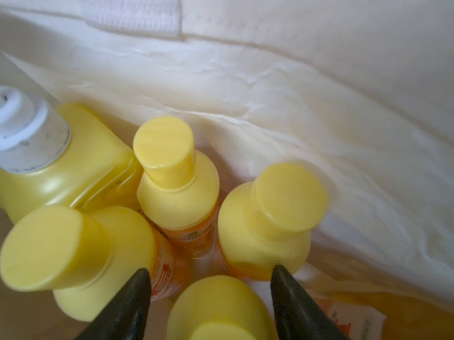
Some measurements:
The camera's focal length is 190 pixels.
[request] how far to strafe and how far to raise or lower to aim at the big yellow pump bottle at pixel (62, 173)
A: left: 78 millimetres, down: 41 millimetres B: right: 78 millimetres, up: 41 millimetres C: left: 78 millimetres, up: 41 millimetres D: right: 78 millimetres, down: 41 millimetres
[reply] C
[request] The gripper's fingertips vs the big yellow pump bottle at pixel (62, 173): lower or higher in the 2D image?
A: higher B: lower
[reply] B
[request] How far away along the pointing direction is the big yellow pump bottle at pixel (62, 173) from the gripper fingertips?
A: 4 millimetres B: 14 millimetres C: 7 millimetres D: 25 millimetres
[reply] D
